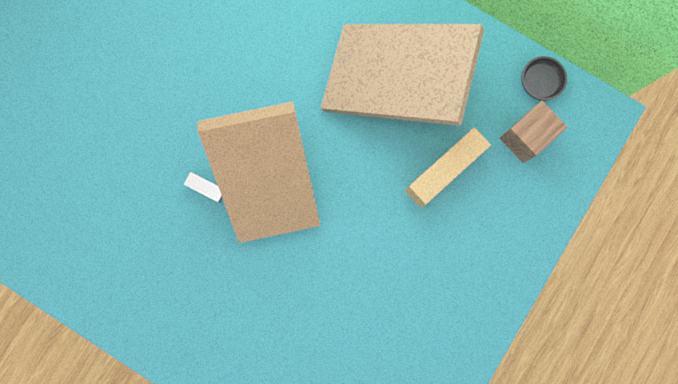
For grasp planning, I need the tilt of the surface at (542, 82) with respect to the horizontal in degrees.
0 deg
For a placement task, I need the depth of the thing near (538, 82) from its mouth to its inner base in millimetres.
13 millimeters
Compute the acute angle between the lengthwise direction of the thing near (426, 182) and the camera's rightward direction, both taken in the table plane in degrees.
42 deg
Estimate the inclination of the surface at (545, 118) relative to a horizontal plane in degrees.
0 deg
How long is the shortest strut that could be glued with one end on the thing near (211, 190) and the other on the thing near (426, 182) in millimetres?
283 millimeters
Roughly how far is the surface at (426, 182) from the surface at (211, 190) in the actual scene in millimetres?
332 millimeters
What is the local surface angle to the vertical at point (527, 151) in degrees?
1 deg
